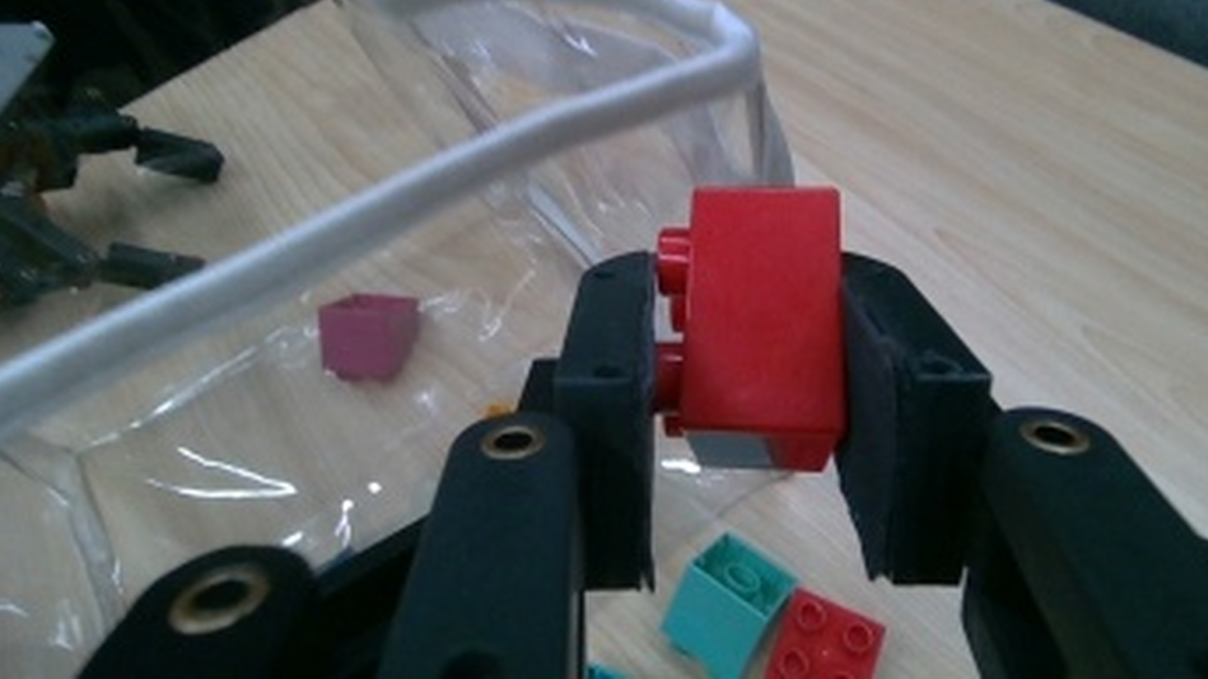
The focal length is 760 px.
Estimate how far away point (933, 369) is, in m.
0.074
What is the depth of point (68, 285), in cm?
34.2
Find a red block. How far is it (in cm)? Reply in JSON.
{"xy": [751, 264], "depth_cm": 10.1}
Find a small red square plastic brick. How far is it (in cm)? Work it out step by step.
Pixel: (369, 320)
Edge pixels: (320, 337), (414, 337)
Apparent span = 414 − 320 = 94 px
True span ≈ 3.9 cm
Distance = focal length × true span ÷ apparent span = 760 × 3.9 ÷ 94 = 31.5 cm
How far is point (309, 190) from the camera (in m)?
0.416
